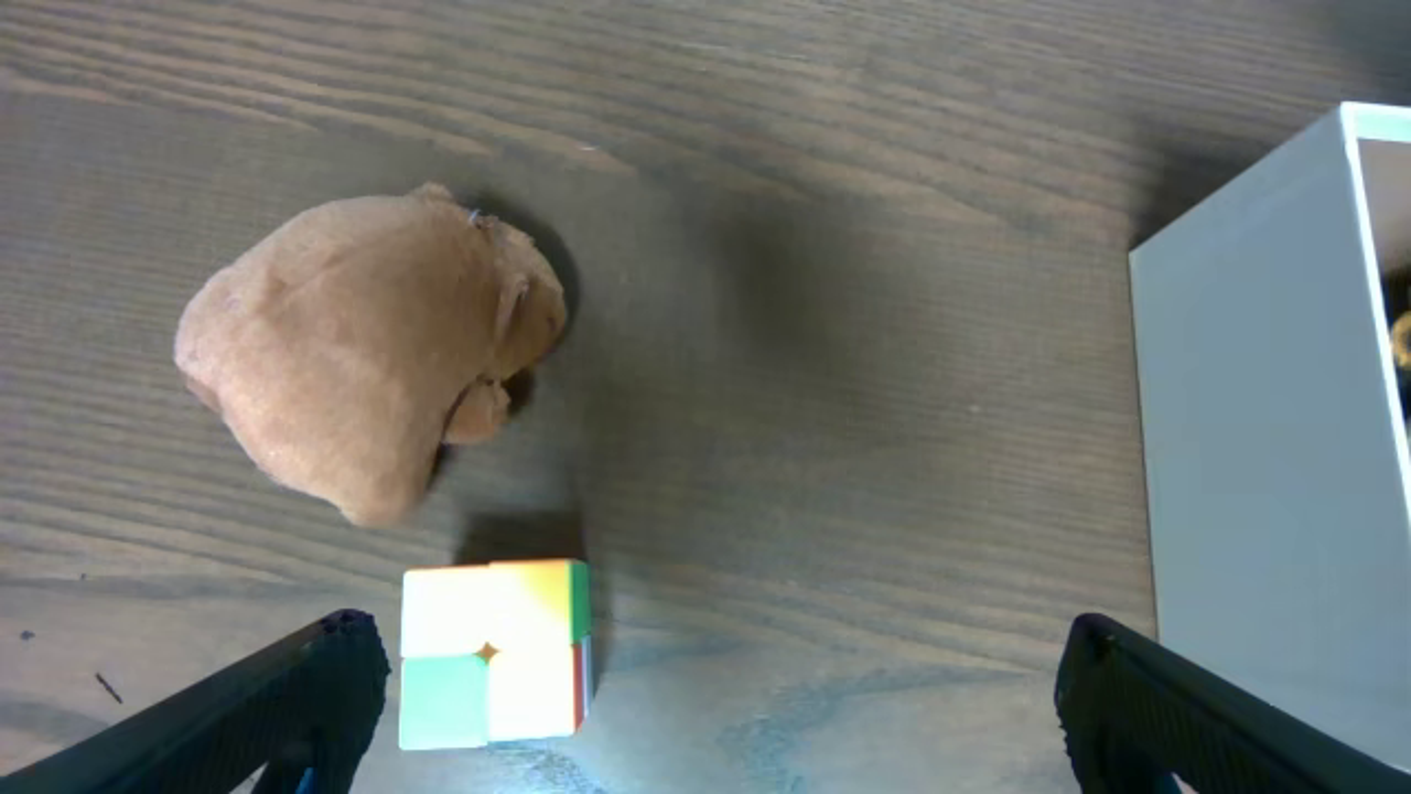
What's the grasp width for the brown plush toy?
99 mm
